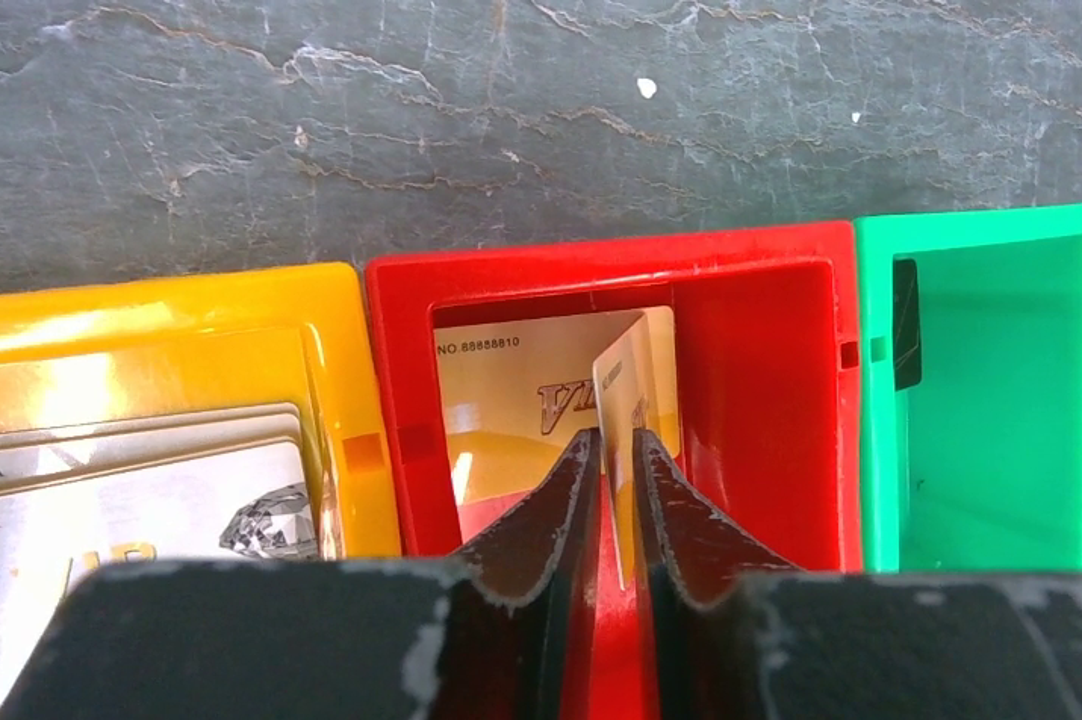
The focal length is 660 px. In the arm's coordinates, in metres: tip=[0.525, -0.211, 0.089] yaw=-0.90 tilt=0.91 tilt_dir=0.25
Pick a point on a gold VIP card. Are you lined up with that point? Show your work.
Gold VIP card: at (513, 366)
Where the gripper would land, going straight down: (525, 411)
Gap right in the picture ≈ -0.004 m
Gap up in the picture ≈ 0.014 m
Picture right, in the arm's axes = (cos(yaw), sin(yaw)) = (cos(-0.90), sin(-0.90)) = (0.622, -0.783)
Picture up, in the arm's axes = (-sin(yaw), cos(yaw)) = (0.783, 0.622)
Move = gap right * picture right + gap up * picture up = -0.004 * (0.622, -0.783) + 0.014 * (0.783, 0.622) = (0.008, 0.012) m
Target = tip + move = (0.525, -0.211) + (0.008, 0.012) = (0.533, -0.199) m
Length of the move = sqrt(0.008^2 + 0.012^2) = 0.014 m
Lined up (within 0.02 m)? 0.014 < 0.02, so yes
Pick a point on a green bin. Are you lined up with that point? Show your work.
Green bin: at (976, 439)
Where the gripper would land, going straight down: (525, 411)
Gap right in the picture ≈ 0.185 m
Gap up in the picture ≈ -0.021 m
Picture right, in the arm's axes = (cos(yaw), sin(yaw)) = (cos(-0.90), sin(-0.90)) = (0.622, -0.783)
Picture up, in the arm's axes = (-sin(yaw), cos(yaw)) = (0.783, 0.622)
Move = gap right * picture right + gap up * picture up = 0.185 * (0.622, -0.783) + (-0.021) * (0.783, 0.622) = (0.099, -0.158) m
Target = tip + move = (0.525, -0.211) + (0.099, -0.158) = (0.624, -0.369) m
Length of the move = sqrt(0.099^2 + (-0.158)^2) = 0.186 m
Lined up (within 0.02 m)? 0.186 >= 0.02, so no
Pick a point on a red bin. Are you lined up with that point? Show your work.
Red bin: at (754, 286)
Where the gripper would land, going straight down: (525, 411)
Gap right in the picture ≈ 0.057 m
Gap up in the picture ≈ 0.038 m
Picture right, in the arm's axes = (cos(yaw), sin(yaw)) = (cos(-0.90), sin(-0.90)) = (0.622, -0.783)
Picture up, in the arm's axes = (-sin(yaw), cos(yaw)) = (0.783, 0.622)
Move = gap right * picture right + gap up * picture up = 0.057 * (0.622, -0.783) + 0.038 * (0.783, 0.622) = (0.065, -0.021) m
Target = tip + move = (0.525, -0.211) + (0.065, -0.021) = (0.590, -0.232) m
Length of the move = sqrt(0.065^2 + (-0.021)^2) = 0.068 m
Lined up (within 0.02 m)? 0.068 >= 0.02, so no
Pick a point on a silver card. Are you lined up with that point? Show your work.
Silver card: at (215, 505)
Where the gripper would land, going straight down: (525, 411)
Gap right in the picture ≈ -0.084 m
Gap up in the picture ≈ -0.019 m
Picture right, in the arm's axes = (cos(yaw), sin(yaw)) = (cos(-0.90), sin(-0.90)) = (0.622, -0.783)
Picture up, in the arm's axes = (-sin(yaw), cos(yaw)) = (0.783, 0.622)
Move = gap right * picture right + gap up * picture up = -0.084 * (0.622, -0.783) + (-0.019) * (0.783, 0.622) = (-0.067, 0.054) m
Target = tip + move = (0.525, -0.211) + (-0.067, 0.054) = (0.458, -0.157) m
Length of the move = sqrt((-0.067)^2 + 0.054^2) = 0.086 m
Lined up (within 0.02 m)? 0.086 >= 0.02, so no
